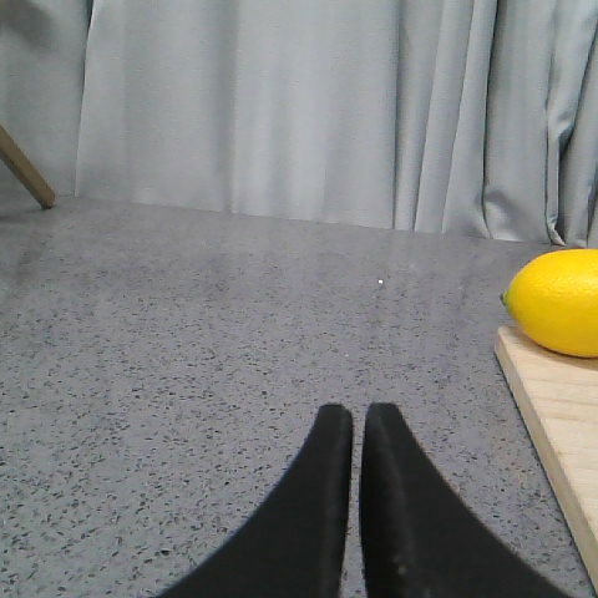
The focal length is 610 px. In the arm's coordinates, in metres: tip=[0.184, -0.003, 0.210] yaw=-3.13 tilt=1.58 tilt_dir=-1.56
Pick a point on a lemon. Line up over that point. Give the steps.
Lemon: pixel (583, 303)
Going straight down, the gripper lands: below the picture
Offset right in the picture ≈ 0.139 m
Offset up in the picture ≈ 0.228 m
Picture right, in the arm's axes = (cos(yaw), sin(yaw)) = (cos(-3.13), sin(-3.13)) = (-1.000, -0.012)
Picture up, in the arm's axes = (-sin(yaw), cos(yaw)) = (0.012, -1.000)
Move = offset right × picture right + offset up × picture up = 0.139 × (-1.000, -0.012) + 0.228 × (0.012, -1.000) = (-0.136, -0.230) m
Target = tip + move = (0.184, -0.003) + (-0.136, -0.230) = (0.048, -0.233) m
Distance to move = √((-0.136)² + (-0.230)²) = 0.267 m
Lined up before moving (within 0.02 m)? 0.267 ≥ 0.02, so no
